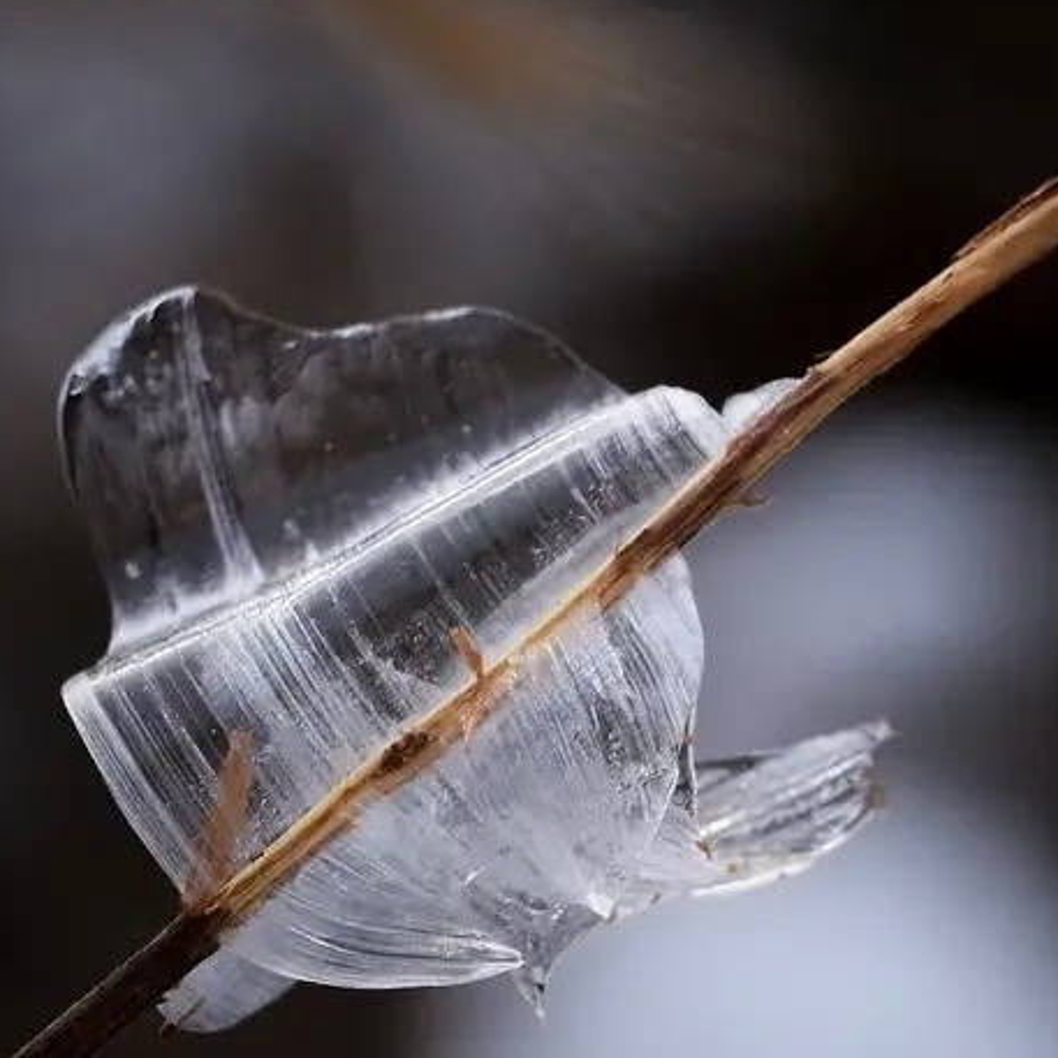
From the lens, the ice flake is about 5 inches away.
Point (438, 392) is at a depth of 5 inches.
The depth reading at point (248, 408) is 6 inches.
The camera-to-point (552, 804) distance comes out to 5 inches.
